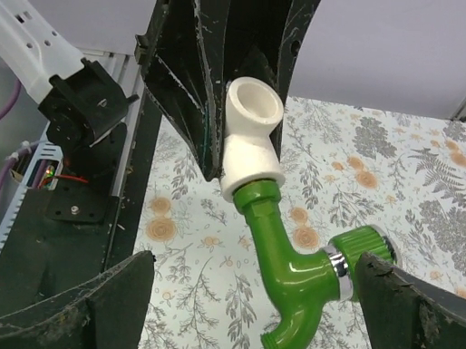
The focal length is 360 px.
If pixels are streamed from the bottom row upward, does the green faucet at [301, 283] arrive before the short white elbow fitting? yes
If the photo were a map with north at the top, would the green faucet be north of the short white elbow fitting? no
